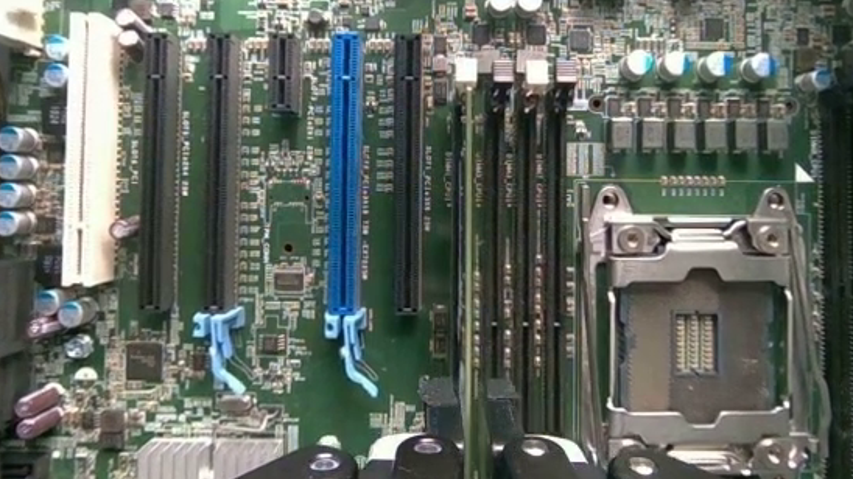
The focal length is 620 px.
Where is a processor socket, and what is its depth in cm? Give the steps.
Position in the image: (701, 330)
Edge pixels: (579, 338), (812, 342)
Apparent size = sqrt((812 - 579)^2 + (342 - 338)^2) = 233 px
True size: about 7.8 cm
Distance = focal length * true size / apparent size = 620 * 7.8 / 233 = 20.8 cm
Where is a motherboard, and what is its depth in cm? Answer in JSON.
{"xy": [287, 409], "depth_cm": 20.1}
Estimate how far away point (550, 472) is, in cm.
9.1
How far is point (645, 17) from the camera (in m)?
0.208
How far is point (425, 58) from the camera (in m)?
0.207
